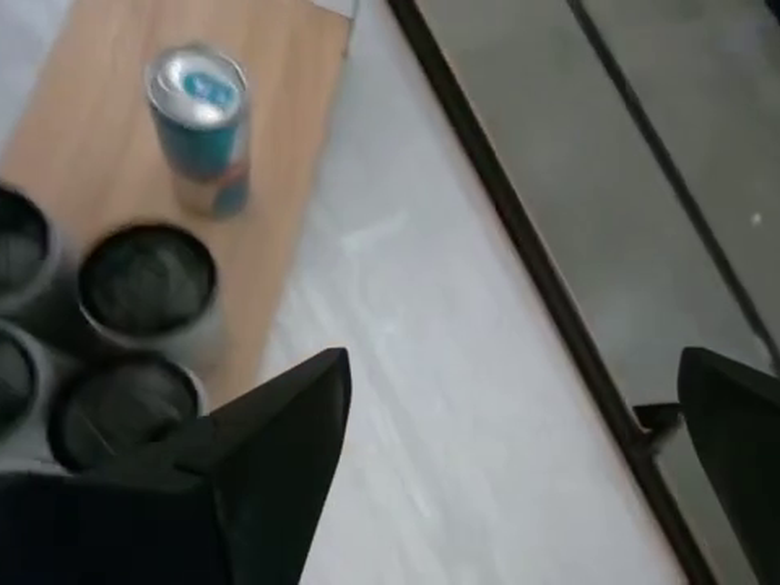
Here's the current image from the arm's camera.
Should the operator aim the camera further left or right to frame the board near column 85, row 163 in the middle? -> left
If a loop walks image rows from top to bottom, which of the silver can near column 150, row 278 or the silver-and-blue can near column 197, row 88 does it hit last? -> the silver can
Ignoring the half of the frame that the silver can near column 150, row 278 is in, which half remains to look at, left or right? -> right
